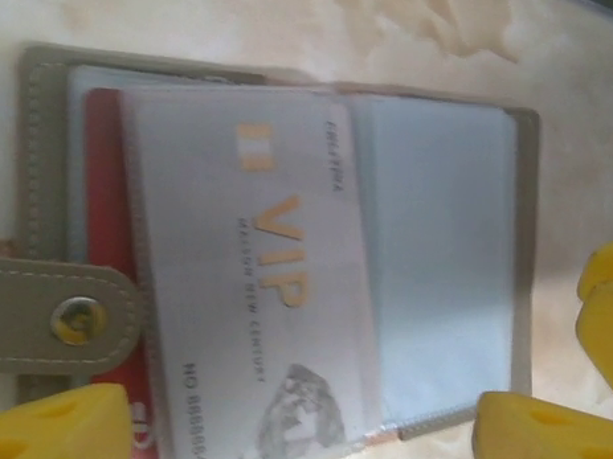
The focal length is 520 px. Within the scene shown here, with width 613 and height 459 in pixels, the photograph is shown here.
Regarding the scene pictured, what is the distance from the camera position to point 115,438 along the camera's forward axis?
0.088m

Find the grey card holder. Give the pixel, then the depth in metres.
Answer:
(43,180), 0.114 metres

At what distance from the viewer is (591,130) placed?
20.8 cm

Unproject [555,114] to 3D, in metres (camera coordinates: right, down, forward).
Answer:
(0.094, -0.044, 0.198)

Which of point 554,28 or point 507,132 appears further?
point 554,28

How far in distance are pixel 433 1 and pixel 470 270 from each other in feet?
0.289

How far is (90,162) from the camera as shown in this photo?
113mm

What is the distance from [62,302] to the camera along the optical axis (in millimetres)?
100

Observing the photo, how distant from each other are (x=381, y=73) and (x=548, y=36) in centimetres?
8.2

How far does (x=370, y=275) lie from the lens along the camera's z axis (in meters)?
0.143

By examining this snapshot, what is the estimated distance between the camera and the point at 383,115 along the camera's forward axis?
0.481ft

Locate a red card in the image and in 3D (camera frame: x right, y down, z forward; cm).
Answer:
[107, 207], at (-4.4, -0.5, 11.4)

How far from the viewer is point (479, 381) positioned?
0.539ft

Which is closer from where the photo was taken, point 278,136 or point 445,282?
point 278,136

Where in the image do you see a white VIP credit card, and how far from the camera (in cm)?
[256, 299], 12.4 cm

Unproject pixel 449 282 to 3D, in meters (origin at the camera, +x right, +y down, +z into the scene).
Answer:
(0.043, 0.016, 0.158)

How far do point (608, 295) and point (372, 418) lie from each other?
0.069 m

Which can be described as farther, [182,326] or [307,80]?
[307,80]

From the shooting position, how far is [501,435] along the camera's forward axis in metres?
0.084

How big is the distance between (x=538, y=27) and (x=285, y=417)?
16.6cm
